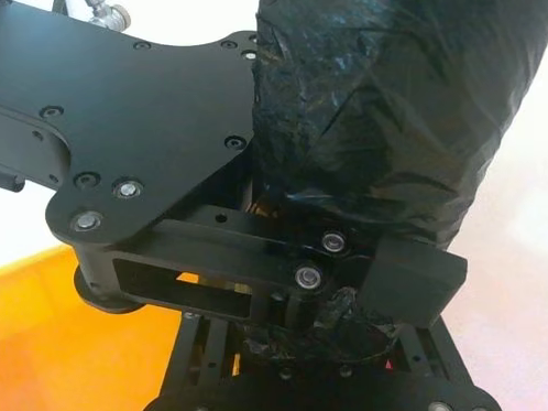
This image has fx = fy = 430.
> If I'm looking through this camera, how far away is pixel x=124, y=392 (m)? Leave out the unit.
0.334
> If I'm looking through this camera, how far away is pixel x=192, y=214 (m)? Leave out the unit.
0.099
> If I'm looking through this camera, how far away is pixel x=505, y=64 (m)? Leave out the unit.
0.073
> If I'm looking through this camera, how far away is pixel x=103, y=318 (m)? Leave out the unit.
0.379
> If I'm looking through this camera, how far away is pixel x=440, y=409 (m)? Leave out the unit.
0.100
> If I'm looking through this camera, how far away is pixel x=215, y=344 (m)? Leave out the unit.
0.132
